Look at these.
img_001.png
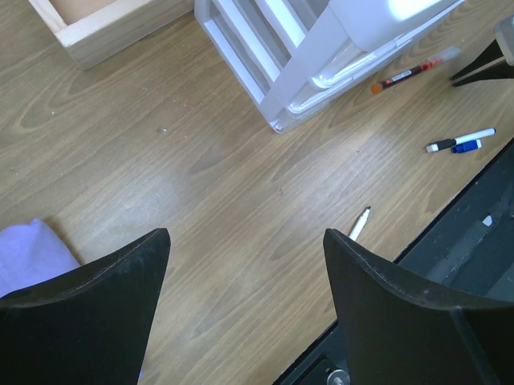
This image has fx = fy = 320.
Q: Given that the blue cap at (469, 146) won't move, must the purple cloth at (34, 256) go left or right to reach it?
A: Right
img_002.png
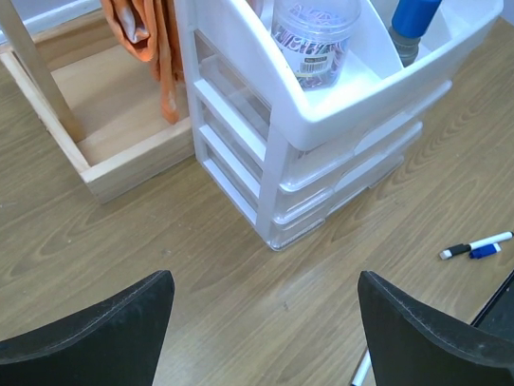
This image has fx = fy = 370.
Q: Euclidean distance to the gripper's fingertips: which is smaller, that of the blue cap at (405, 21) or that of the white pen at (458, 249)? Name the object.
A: The blue cap
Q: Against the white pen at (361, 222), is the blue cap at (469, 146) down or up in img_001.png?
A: Up
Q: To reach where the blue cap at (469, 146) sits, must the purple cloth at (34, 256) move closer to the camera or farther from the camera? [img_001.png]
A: Farther
